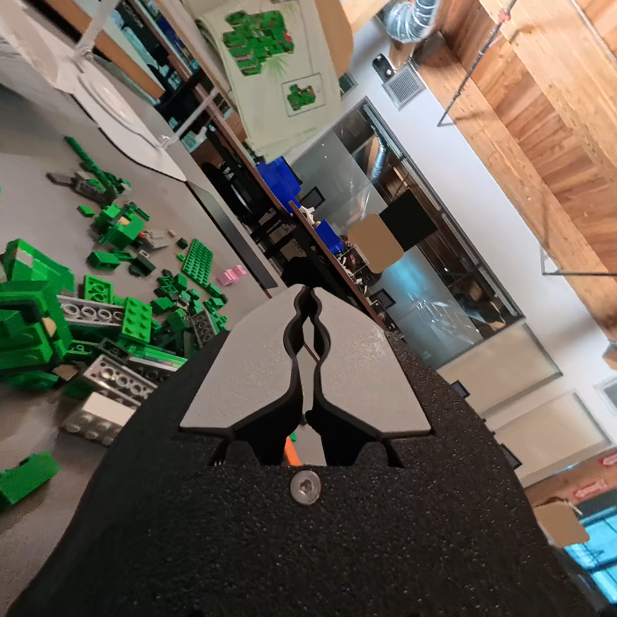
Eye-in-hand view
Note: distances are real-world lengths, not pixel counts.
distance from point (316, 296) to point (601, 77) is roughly 3.51 m
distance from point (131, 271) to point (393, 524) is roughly 0.24 m
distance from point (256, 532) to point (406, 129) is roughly 4.41 m
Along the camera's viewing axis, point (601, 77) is 2.04 m out.
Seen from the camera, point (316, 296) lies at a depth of 0.11 m.
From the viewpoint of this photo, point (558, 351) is 3.56 m away.
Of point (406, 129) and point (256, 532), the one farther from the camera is point (406, 129).
